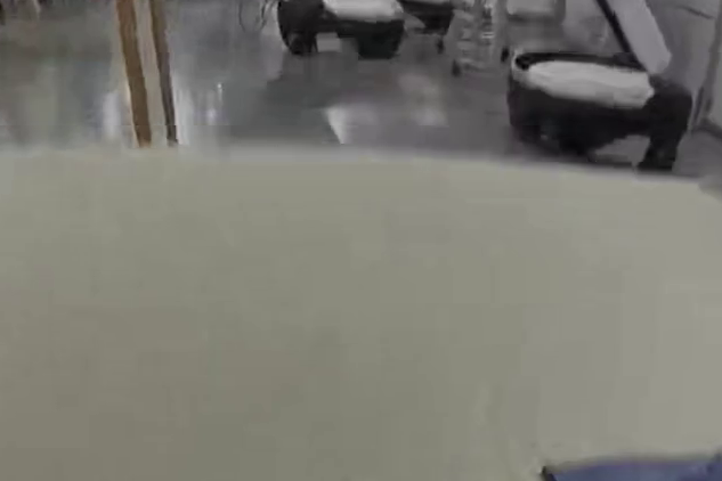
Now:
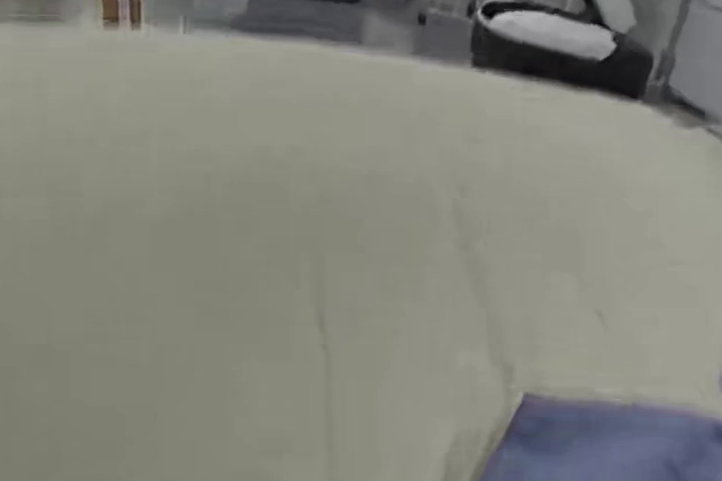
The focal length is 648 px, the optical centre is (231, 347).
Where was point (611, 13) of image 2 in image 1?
[646, 52]
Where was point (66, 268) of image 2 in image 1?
[85, 478]
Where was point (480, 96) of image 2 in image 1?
[518, 196]
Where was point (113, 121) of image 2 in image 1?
[135, 273]
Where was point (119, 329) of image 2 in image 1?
out of view
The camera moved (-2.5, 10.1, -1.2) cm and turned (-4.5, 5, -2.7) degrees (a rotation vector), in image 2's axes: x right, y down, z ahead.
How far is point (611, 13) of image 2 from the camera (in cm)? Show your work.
Match in image 1: (646, 52)
Lens distortion: too large to triangulate
Estimated depth ≈ 202.1 cm
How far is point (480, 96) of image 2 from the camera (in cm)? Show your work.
Match in image 1: (518, 196)
Lens distortion: too large to triangulate
Estimated depth ≈ 79.9 cm
